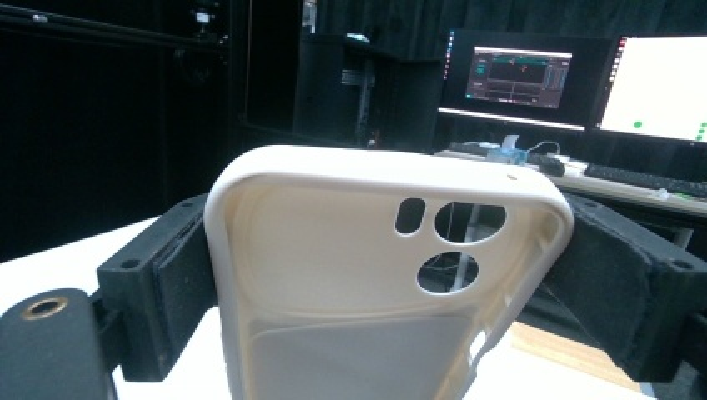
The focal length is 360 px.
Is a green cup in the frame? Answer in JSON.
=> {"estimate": false}
how far away is the spot at <55, 139> from the camera in this shot
In mm, please. Answer in JSON.
=> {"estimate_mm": 1133}
Can the camera see the case right now? Answer in JSON.
=> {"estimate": true}
